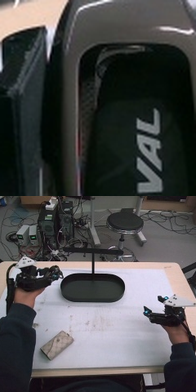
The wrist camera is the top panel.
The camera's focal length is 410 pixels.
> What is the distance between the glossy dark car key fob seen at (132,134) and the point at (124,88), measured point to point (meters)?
0.010 meters.
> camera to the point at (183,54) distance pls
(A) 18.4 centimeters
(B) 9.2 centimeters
B
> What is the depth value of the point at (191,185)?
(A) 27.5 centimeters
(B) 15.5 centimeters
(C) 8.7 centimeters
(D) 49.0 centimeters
C
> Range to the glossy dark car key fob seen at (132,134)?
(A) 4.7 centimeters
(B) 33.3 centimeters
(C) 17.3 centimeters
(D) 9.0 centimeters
D
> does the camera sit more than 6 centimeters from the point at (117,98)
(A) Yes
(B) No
A
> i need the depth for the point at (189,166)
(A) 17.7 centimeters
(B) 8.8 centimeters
B
